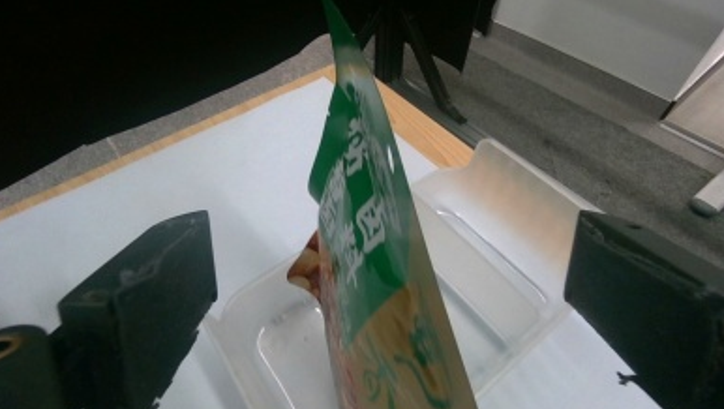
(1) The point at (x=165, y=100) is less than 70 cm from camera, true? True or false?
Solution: False.
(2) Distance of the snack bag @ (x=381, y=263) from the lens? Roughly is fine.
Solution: About 15 cm.
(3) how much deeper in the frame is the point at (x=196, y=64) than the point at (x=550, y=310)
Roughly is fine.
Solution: About 102 cm.
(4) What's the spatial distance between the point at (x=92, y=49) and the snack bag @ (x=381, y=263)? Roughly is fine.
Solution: About 129 cm.
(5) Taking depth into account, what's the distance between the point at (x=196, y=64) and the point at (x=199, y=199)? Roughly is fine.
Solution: About 112 cm.
